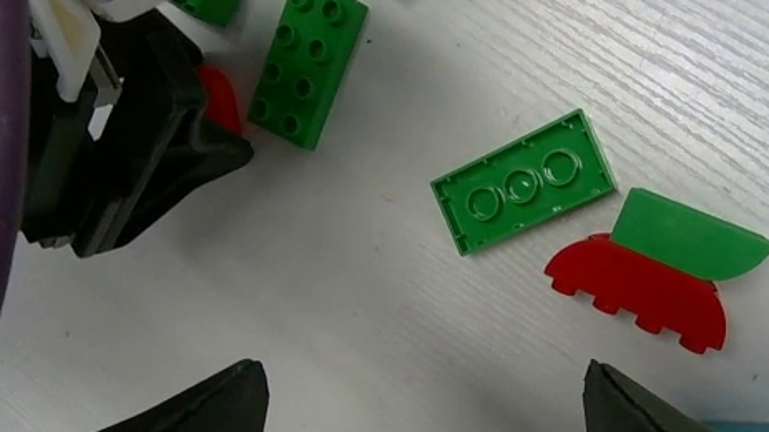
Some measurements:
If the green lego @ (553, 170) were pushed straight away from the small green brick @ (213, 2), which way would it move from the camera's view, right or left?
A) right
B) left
A) right
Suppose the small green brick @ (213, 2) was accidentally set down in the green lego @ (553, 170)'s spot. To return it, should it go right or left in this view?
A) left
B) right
A) left
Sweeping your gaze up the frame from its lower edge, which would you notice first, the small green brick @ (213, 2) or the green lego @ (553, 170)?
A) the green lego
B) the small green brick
A) the green lego
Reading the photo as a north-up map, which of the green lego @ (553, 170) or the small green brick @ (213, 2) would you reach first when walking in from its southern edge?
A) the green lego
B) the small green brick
A) the green lego
